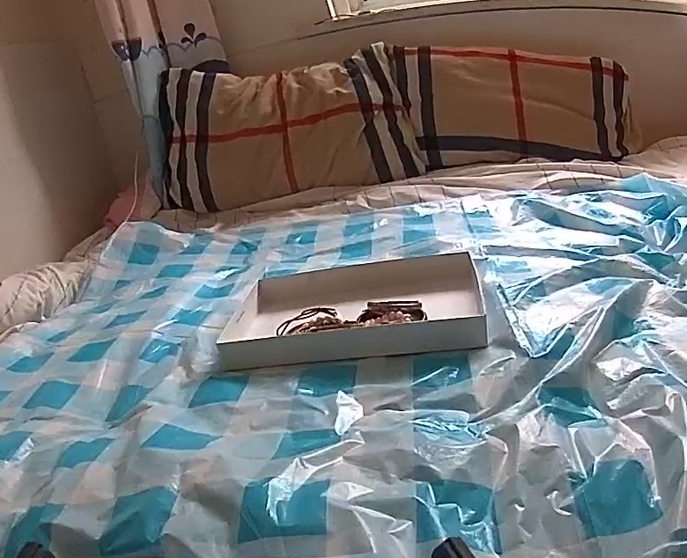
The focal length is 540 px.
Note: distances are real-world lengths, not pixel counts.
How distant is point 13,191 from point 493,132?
1142 millimetres

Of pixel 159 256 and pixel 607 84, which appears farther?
pixel 607 84

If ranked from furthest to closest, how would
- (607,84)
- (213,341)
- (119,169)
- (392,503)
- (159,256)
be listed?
(119,169) > (607,84) > (159,256) > (213,341) > (392,503)

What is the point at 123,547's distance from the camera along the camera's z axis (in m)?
0.306

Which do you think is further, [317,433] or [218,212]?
[218,212]

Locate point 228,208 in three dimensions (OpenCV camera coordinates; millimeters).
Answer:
(-277, -181, 1322)

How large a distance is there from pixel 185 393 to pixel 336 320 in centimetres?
19.0

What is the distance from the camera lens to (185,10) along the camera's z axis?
4.324ft

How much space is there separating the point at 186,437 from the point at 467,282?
1.308 ft

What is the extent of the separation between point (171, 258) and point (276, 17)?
0.780 m

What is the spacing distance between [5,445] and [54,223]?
0.964 m

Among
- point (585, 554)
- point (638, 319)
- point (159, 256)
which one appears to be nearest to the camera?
point (585, 554)

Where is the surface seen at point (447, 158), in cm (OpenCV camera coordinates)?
(25.1, -29.1, 126.1)

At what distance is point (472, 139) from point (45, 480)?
3.719 feet

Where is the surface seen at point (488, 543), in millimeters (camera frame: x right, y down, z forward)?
(91, 149, 285)

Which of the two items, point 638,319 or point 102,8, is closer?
point 638,319

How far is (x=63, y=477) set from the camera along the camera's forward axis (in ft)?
1.336

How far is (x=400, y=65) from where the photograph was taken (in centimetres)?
128.5

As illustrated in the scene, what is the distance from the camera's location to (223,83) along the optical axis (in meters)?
1.312

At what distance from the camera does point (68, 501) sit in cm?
36.6

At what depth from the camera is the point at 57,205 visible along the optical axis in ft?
4.250

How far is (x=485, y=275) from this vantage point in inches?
26.27

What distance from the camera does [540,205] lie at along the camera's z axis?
0.929 metres
